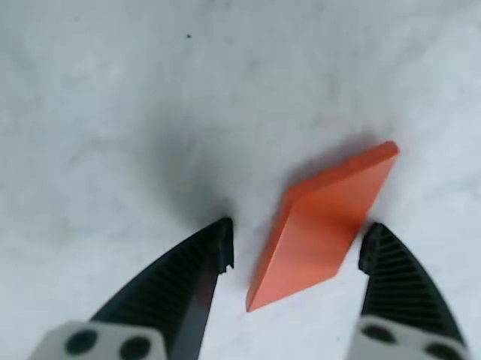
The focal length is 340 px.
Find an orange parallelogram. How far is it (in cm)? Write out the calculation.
Position in the image: (324, 224)
Endpoints: (279, 206), (352, 241)
Span in pixels = sqrt((352 - 279)**2 + (241 - 206)**2) = 81 px
Physical span ~ 3.3 cm
Depth = focal length * physical span / span in pixels = 340 * 3.3 / 81 = 13.9 cm
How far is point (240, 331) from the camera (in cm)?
15.7
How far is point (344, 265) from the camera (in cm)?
14.5
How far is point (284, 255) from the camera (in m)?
0.134
